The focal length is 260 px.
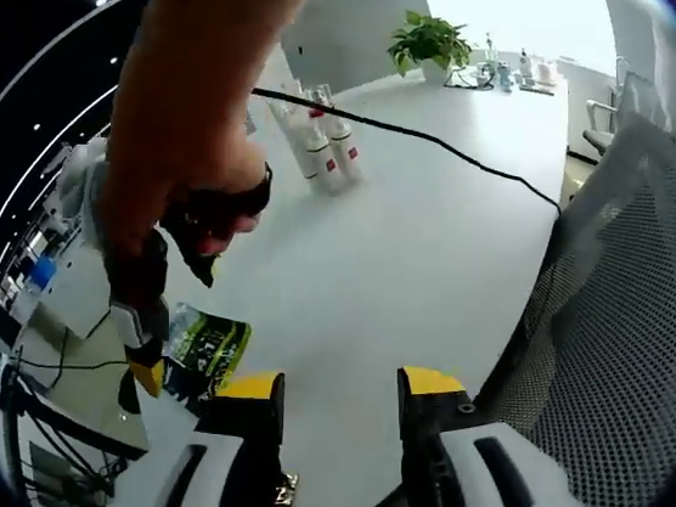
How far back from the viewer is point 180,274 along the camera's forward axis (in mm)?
379

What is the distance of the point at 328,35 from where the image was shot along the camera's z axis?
91.69 inches

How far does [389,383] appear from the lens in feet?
0.579

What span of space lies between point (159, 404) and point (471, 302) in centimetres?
34.9

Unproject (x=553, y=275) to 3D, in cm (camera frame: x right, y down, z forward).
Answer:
(21.2, 2.1, 18.6)

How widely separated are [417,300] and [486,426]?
16.8 centimetres

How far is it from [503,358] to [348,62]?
3.357 m

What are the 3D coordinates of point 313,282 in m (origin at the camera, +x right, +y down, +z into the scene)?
(-0.027, 0.032, 0.277)

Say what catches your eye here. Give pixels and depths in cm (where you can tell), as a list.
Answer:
- mesh chair [629,313]
- white table [422,252]: 26.1 cm
- potted plant [428,39]
- pouch [206,349]: 24.6 cm
- black cable [423,136]

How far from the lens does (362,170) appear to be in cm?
42.8

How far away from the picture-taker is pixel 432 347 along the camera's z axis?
18.7cm

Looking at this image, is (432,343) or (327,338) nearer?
(432,343)

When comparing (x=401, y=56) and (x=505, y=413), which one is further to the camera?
(x=401, y=56)

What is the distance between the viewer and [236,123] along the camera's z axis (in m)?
0.093

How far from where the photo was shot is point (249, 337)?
0.247m

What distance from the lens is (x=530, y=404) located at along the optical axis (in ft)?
0.403
